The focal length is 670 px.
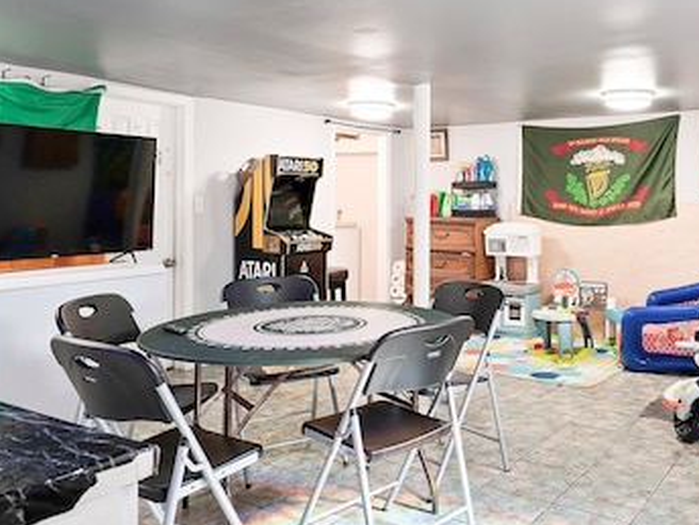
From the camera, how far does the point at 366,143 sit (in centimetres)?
794

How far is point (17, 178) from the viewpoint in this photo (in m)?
4.11

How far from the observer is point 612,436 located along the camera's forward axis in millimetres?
3666

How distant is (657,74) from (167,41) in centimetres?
306

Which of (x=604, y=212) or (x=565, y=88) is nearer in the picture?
(x=565, y=88)

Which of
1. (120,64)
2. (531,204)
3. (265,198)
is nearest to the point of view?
(120,64)

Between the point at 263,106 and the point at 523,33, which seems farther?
the point at 263,106

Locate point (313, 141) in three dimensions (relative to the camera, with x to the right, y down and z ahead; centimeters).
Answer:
(-32, -119, 673)

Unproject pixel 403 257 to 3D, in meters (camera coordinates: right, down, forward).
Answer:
(0.64, -0.06, 7.74)

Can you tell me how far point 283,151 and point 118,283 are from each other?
2437 mm

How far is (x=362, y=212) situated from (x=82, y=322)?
201 inches

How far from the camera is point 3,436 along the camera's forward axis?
1.12 meters

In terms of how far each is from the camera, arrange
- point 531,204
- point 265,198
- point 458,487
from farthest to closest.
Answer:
1. point 531,204
2. point 265,198
3. point 458,487

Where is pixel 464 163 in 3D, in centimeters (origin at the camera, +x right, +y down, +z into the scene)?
(127, -109, 728)

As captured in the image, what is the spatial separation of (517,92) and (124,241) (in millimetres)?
3030

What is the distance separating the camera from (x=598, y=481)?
3.09 metres

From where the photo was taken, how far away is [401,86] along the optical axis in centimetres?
500

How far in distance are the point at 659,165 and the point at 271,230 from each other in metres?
3.61

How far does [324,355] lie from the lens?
2337mm

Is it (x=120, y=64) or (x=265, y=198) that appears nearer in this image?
(x=120, y=64)

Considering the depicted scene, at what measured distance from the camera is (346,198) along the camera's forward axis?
26.8 ft

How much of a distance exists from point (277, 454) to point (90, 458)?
2.74m

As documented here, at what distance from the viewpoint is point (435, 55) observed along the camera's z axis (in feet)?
12.9
